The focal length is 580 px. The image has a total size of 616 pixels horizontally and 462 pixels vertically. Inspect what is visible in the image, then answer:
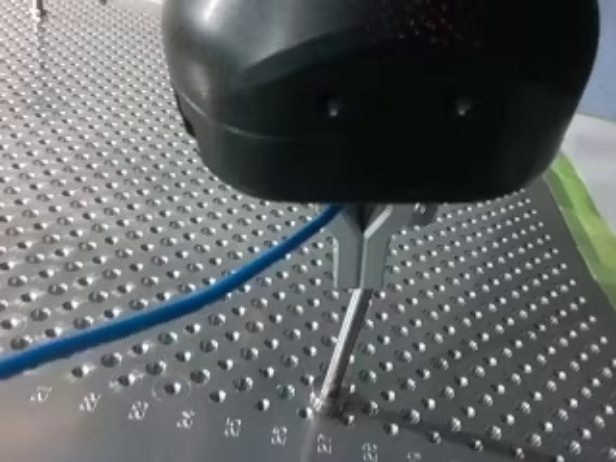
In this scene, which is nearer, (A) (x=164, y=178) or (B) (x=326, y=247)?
(B) (x=326, y=247)

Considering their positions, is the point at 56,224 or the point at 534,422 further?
the point at 56,224

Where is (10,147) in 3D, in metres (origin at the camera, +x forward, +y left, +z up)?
(0.403, 0.202, 0.057)

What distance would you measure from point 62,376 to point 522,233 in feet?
1.14

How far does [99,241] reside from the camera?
0.34 meters

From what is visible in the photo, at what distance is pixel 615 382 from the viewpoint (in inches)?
12.79

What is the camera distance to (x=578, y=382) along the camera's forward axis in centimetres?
31.8

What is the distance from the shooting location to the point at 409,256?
0.39m

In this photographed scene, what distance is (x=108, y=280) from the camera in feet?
1.02

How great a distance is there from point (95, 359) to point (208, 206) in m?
0.15

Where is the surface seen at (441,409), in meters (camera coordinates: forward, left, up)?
(0.279, -0.065, -0.086)

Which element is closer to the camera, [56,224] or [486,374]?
[486,374]

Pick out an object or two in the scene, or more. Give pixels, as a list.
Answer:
- forked clip (366, 245)

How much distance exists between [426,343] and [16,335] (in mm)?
204

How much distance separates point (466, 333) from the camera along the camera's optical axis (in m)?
0.33

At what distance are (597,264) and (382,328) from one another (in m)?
0.21

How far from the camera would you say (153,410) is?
24.5 cm

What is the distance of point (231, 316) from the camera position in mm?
305
